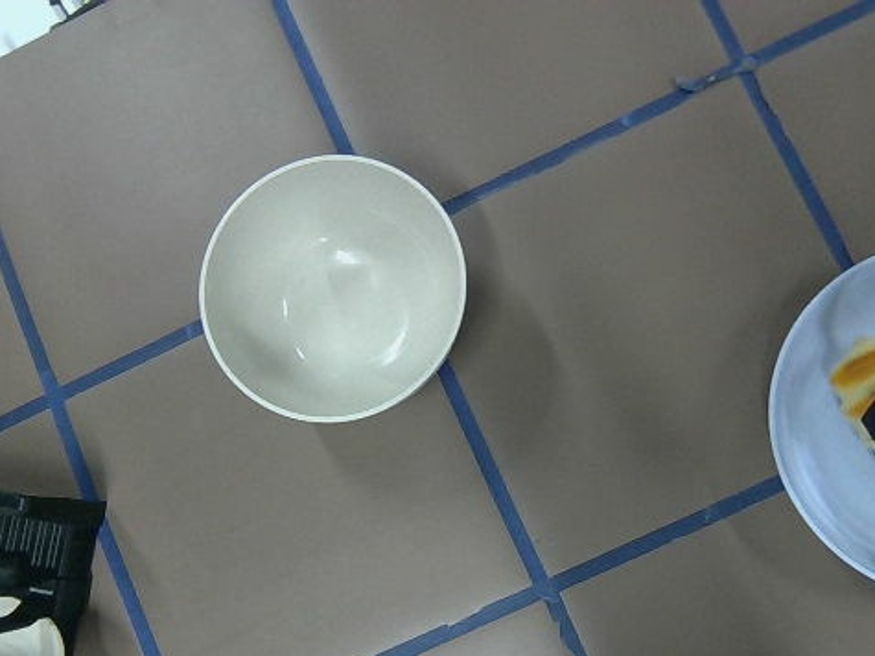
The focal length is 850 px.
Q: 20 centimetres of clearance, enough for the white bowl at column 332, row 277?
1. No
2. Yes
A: 2. Yes
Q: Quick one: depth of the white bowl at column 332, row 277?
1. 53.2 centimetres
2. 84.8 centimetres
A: 1. 53.2 centimetres
